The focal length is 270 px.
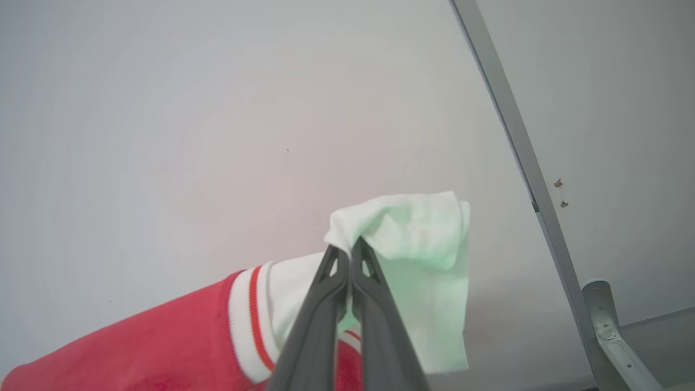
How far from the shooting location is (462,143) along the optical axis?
33.7 centimetres

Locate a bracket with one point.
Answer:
(608, 321)

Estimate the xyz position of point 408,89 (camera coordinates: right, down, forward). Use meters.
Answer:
(0.077, -0.131, 0.332)

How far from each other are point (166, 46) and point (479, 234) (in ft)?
1.61

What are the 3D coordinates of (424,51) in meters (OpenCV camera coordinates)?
(0.094, -0.171, 0.318)

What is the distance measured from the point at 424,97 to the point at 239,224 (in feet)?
1.06

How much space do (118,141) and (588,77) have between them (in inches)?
24.03

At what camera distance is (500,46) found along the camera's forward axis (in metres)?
0.30

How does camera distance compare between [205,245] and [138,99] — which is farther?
[205,245]

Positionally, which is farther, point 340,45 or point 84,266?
point 84,266

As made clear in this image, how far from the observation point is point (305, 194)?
0.39 meters

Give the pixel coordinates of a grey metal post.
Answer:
(522, 142)

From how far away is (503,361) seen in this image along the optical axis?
1.486 feet

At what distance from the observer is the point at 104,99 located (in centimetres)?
36.2

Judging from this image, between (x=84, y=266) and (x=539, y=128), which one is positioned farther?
(x=84, y=266)

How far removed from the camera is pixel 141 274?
1.696 feet

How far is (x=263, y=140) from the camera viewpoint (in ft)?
1.19

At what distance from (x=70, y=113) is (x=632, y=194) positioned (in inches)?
32.32

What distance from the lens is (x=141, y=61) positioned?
34.8cm
